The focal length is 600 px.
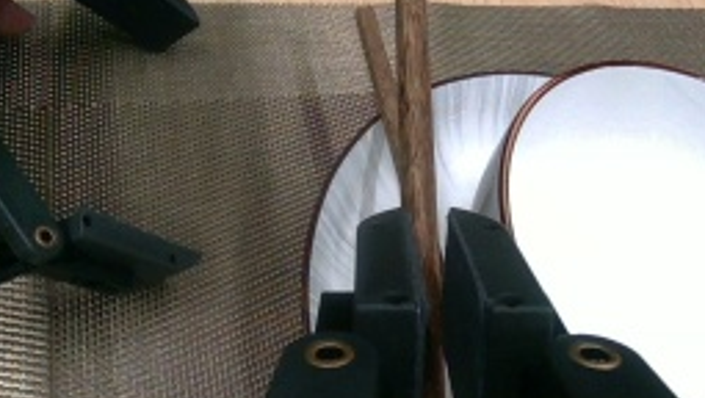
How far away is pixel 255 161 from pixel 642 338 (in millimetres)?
135

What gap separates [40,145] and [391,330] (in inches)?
6.62

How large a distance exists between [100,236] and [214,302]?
0.048 meters

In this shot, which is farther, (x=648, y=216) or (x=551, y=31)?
(x=551, y=31)

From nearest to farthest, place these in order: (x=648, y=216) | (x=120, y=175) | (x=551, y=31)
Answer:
1. (x=648, y=216)
2. (x=120, y=175)
3. (x=551, y=31)

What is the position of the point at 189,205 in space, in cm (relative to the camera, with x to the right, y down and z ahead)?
(-5.4, 0.3, 20.0)

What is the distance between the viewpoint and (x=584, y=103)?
0.527ft

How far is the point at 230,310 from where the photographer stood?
18.4 cm

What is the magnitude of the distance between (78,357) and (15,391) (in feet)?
0.057

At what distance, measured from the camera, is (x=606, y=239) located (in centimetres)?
16.6

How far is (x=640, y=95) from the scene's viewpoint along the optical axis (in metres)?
0.167

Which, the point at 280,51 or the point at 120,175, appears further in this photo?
the point at 280,51

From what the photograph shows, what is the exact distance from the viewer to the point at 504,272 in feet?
0.272

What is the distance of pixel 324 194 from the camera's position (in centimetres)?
17.2

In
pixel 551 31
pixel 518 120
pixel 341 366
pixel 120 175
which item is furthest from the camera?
pixel 551 31

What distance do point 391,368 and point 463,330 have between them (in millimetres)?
14

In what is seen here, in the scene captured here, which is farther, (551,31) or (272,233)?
(551,31)

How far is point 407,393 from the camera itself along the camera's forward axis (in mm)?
76

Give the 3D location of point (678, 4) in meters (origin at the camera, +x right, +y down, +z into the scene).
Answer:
(0.173, -0.103, 0.318)

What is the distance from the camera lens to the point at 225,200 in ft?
0.668

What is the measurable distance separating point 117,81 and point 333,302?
164 millimetres

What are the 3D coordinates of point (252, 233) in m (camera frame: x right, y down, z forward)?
(-0.033, 0.012, 0.200)

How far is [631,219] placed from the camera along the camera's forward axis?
0.553ft
